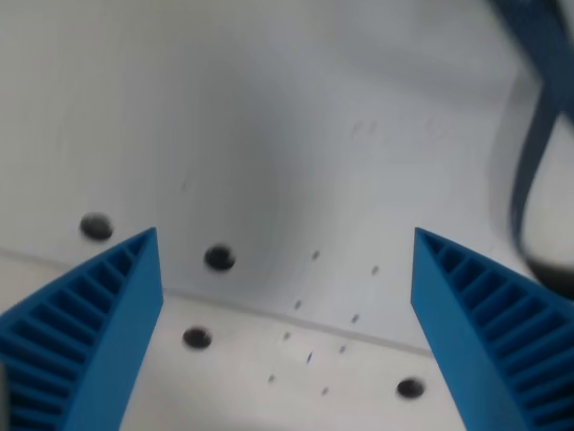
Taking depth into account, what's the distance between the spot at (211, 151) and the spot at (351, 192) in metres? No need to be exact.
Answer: 0.08
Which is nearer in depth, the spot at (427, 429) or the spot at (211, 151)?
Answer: spot at (211, 151)
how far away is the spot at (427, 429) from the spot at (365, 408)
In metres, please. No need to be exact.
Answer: 0.05
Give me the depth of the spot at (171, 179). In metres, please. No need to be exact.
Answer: 0.34
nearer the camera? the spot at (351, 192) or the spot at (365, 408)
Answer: spot at (351, 192)
